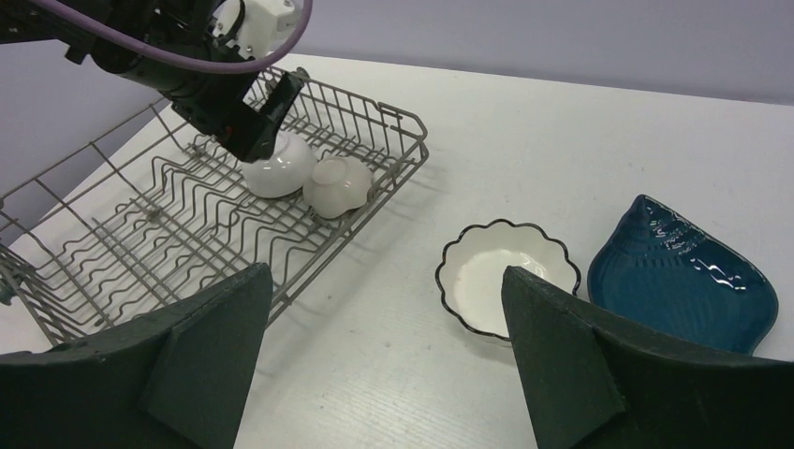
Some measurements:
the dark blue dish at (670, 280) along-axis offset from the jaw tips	13.7 cm
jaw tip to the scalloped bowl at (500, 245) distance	33.8 cm
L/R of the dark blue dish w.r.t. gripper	right
